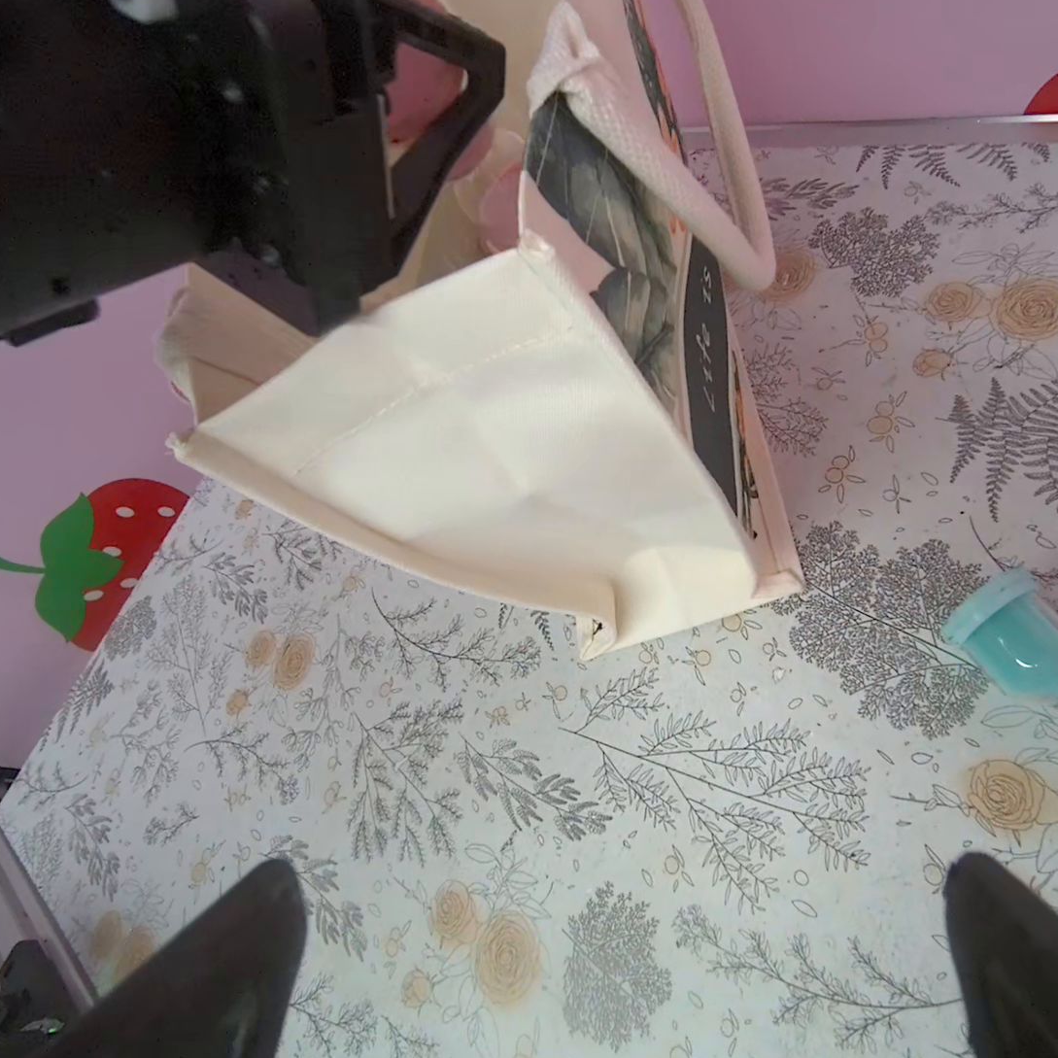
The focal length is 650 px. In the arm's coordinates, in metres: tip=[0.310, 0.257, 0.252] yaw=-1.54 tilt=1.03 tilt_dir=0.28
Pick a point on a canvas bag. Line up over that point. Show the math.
Canvas bag: at (510, 432)
Spot straight below the gripper: (834, 920)
Offset right in the image ~ -0.055 m
Offset up in the image ~ 0.124 m
Image right, in the arm's axes = (cos(yaw), sin(yaw)) = (cos(-1.54), sin(-1.54)) = (0.031, -1.000)
Image up, in the arm's axes = (-sin(yaw), cos(yaw)) = (1.000, 0.031)
Move = offset right * image right + offset up * image up = -0.055 * (0.031, -1.000) + 0.124 * (1.000, 0.031) = (0.122, 0.059) m
New position = tip + move = (0.310, 0.257) + (0.122, 0.059) = (0.432, 0.316) m
Distance to move = sqrt(0.122**2 + 0.059**2) = 0.136 m
Lined up already (within 0.02 m)? 0.136 >= 0.02, so no
